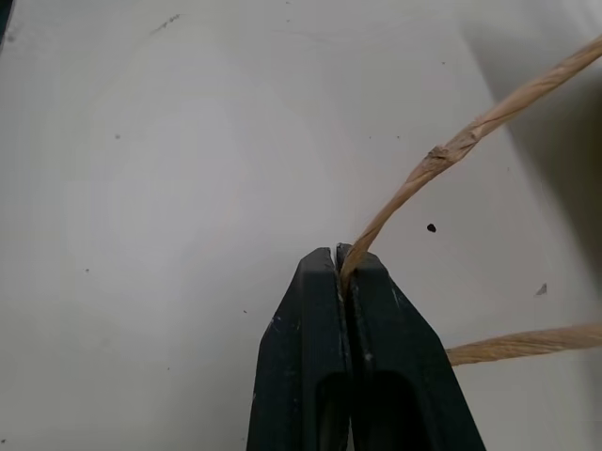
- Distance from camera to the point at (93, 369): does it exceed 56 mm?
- yes
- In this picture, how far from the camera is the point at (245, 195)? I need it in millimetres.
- Around 113 mm.
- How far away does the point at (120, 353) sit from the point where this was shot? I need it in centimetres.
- I'd estimate 9.4 cm.
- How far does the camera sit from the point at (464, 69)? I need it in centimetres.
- It's roughly 14.9 cm from the lens.
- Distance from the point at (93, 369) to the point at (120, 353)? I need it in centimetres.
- They're about 0.7 cm apart.
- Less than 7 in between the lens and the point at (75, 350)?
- yes
